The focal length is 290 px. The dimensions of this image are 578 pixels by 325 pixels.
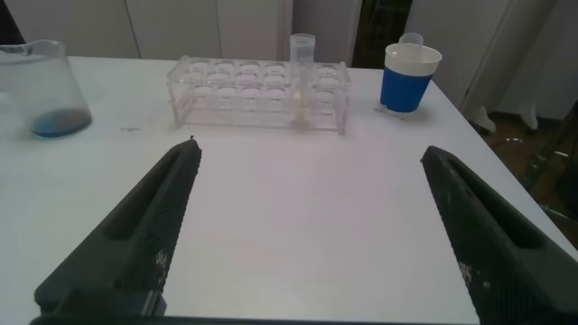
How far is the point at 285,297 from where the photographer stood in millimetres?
235

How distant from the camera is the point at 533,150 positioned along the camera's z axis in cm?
160.1

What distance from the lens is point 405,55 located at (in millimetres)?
407

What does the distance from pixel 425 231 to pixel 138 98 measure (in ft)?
1.508

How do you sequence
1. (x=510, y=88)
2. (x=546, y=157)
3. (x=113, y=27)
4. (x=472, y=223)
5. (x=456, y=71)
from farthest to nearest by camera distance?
1. (x=510, y=88)
2. (x=456, y=71)
3. (x=113, y=27)
4. (x=546, y=157)
5. (x=472, y=223)

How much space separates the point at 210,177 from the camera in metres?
0.340

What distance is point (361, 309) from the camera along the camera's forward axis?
229 millimetres

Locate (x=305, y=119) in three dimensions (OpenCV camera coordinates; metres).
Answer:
(0.027, -0.067, 0.424)

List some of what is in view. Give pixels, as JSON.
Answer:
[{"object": "beaker", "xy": [45, 90]}]

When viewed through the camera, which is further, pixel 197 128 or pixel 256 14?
pixel 256 14

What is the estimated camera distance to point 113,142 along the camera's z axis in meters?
0.386

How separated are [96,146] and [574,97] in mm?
2367

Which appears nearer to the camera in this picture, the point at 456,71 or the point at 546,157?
the point at 546,157

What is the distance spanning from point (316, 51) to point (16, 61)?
3.596 ft

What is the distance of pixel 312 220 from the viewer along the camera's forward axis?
0.295 meters

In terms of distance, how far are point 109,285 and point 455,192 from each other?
10.1 cm

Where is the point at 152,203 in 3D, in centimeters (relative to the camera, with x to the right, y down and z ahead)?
(-4.0, 1.1, 8.7)

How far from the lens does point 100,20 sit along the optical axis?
49.26 inches
